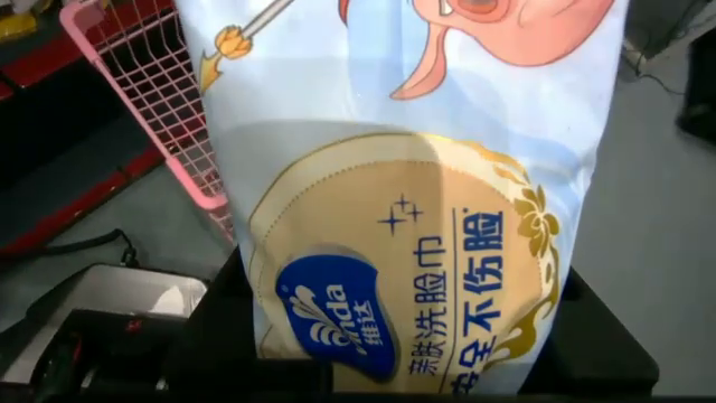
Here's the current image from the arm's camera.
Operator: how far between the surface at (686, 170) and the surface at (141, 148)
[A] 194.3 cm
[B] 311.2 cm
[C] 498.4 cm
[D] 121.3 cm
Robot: A
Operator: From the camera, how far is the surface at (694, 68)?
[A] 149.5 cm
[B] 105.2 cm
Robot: A
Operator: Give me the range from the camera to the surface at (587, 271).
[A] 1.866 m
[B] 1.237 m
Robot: B
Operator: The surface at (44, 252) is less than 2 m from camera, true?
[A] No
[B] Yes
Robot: B
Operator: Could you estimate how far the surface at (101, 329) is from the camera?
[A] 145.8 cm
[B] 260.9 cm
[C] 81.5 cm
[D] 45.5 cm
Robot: C
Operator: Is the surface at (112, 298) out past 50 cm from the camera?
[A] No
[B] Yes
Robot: B
